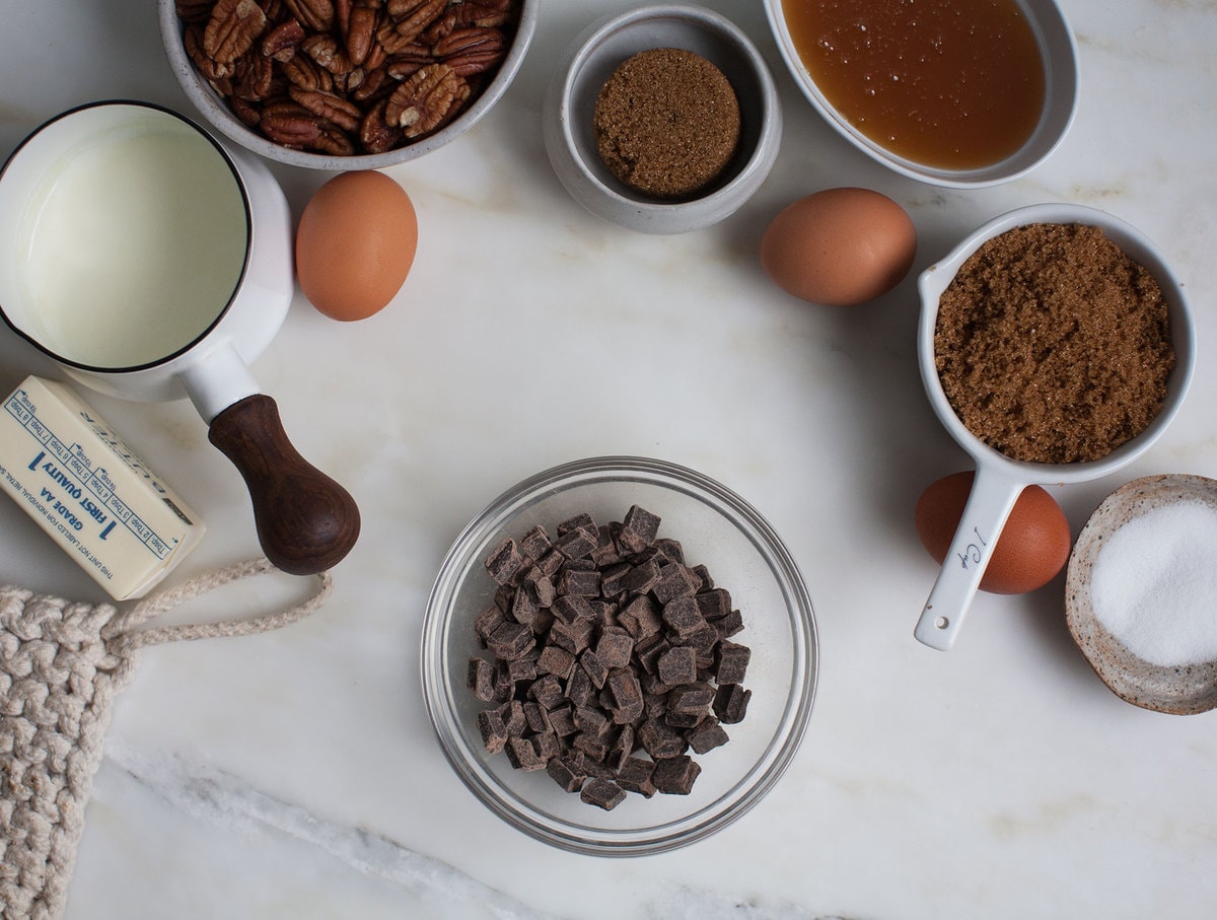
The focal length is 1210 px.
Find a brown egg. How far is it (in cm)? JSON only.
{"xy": [1015, 543], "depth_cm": 42.7}
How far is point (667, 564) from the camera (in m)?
0.434
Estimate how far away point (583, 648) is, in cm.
43.1
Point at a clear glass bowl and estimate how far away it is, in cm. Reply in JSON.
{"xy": [728, 566], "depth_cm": 46.0}
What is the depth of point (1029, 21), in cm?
44.8
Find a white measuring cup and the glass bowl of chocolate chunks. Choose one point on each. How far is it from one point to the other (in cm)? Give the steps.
White measuring cup: pixel (1000, 467), depth ~ 41.8 cm
Glass bowl of chocolate chunks: pixel (619, 657), depth ~ 42.9 cm
Difference across the image ~ 14.8 cm
Depth difference = 42.9 - 41.8 = 1.1 cm
Straight-line distance = sqrt(difference across the image**2 + depth difference**2) = sqrt(14.8**2 + 1.1**2) = 14.8 cm
